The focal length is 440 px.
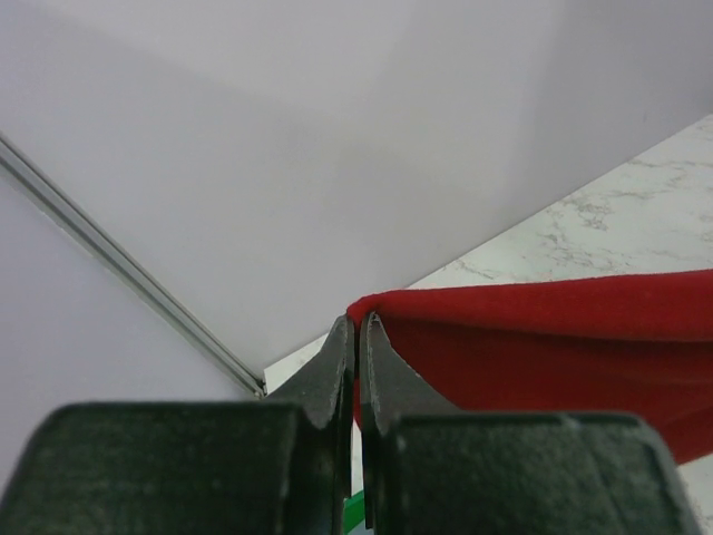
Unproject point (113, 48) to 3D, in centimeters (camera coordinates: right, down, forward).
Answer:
(-32.4, -28.6, 56.0)

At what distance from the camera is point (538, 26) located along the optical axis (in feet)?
2.32

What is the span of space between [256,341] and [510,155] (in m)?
0.62

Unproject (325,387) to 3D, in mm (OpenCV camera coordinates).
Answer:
(-7, 23, 85)

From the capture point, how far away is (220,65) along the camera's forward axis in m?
0.61

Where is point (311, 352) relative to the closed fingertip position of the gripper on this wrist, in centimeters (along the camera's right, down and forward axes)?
(-10.7, 15.8, 77.0)

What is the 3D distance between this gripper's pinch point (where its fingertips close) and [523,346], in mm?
69

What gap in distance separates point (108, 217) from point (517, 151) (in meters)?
0.72

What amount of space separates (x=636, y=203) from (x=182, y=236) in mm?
838

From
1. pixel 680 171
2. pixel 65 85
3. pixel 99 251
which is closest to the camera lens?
pixel 65 85

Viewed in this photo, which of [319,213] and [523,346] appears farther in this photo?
[319,213]

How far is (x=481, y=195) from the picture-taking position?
2.826 ft

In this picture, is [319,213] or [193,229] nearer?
[193,229]

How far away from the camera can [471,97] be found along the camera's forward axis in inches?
29.24

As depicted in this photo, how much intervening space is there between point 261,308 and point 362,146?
36.5cm

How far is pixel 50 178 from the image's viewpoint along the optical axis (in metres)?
0.62

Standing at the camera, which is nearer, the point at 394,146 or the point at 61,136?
the point at 61,136

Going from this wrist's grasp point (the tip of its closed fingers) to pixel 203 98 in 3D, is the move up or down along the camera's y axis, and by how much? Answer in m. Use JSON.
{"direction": "up", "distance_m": 0.263}

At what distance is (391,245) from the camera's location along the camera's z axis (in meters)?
0.86

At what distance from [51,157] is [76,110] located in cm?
7.8

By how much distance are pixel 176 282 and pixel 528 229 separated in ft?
2.28

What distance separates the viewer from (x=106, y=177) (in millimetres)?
640

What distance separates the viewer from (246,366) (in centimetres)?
92.7

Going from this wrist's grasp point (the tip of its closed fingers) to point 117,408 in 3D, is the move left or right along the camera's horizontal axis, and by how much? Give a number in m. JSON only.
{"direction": "left", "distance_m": 0.018}

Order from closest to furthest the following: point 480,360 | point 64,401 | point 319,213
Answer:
point 480,360 → point 64,401 → point 319,213

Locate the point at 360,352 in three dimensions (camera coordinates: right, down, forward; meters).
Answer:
(-0.001, 0.021, 0.110)

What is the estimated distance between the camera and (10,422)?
0.40 meters
